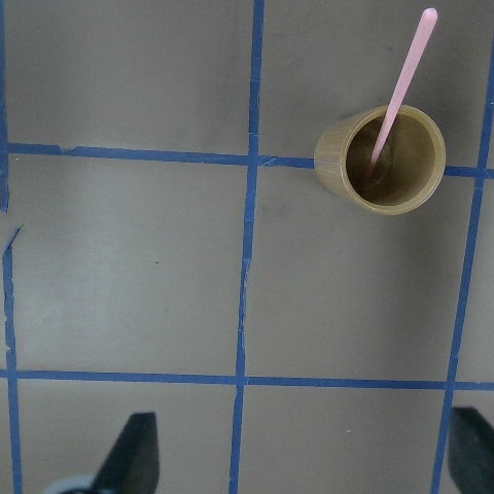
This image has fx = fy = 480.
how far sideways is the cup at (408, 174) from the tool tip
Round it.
right 11 cm
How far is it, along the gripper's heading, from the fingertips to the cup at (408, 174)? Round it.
28 cm
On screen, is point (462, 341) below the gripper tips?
no
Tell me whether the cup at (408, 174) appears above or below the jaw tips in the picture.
above
